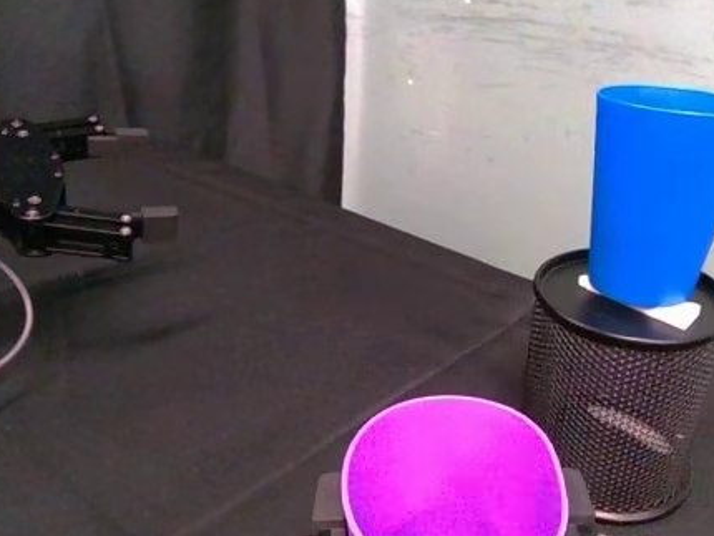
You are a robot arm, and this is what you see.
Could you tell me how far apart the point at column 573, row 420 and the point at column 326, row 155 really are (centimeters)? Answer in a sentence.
A straight line from the point at column 573, row 420 to the point at column 326, row 155 would be 75 centimeters long.

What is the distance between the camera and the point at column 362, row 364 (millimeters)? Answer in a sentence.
In camera coordinates, the point at column 362, row 364 has a depth of 400 millimeters.

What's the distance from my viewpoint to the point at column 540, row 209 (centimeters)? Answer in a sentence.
The point at column 540, row 209 lies at roughly 83 centimeters from the camera.

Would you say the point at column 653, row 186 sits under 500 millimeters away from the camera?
Yes

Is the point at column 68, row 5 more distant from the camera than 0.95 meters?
No

